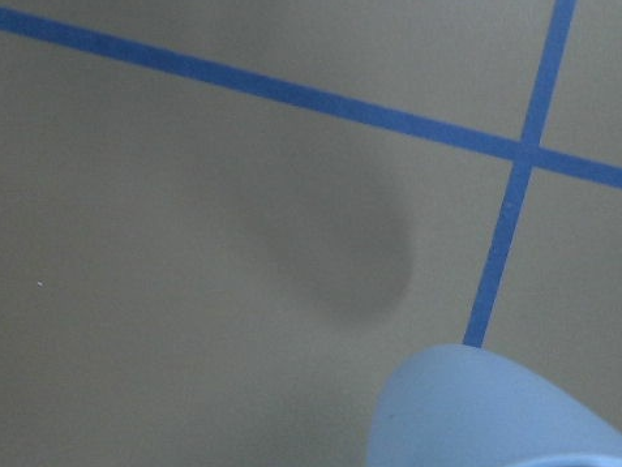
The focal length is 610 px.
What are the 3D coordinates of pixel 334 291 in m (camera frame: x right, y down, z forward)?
(0.011, 0.028, 0.290)

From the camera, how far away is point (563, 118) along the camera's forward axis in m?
0.286

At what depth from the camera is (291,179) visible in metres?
0.282

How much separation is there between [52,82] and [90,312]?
4.12 inches

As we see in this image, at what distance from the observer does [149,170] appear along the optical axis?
27.8cm

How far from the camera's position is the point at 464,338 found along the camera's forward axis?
0.297 m

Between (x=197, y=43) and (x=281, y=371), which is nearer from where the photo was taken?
(x=197, y=43)

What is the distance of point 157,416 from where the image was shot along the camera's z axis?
29.3 centimetres

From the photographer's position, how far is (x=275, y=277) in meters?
0.288

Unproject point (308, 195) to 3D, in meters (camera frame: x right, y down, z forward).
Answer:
(-0.001, -0.018, 0.284)

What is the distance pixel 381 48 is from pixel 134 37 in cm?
11.0

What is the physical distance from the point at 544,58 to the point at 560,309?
12.2 centimetres

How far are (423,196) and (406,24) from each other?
0.080m

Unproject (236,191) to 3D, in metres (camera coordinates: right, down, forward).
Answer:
(-0.034, -0.020, 0.282)

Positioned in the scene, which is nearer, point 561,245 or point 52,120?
point 52,120

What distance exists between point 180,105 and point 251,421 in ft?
0.504

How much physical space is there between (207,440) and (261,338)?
56 millimetres

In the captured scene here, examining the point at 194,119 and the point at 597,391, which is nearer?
the point at 194,119

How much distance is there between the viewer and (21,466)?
29.2 cm

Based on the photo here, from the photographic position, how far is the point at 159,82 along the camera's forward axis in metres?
0.274

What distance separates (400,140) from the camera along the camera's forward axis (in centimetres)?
28.3
